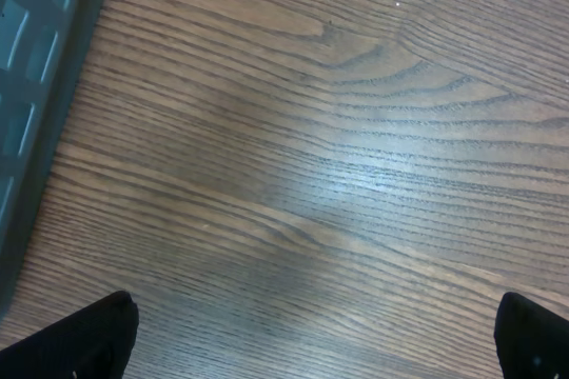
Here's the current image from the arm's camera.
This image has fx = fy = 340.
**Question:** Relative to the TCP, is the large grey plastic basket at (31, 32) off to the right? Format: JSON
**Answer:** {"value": false}

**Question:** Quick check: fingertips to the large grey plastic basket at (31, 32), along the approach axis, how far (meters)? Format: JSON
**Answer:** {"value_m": 0.089}

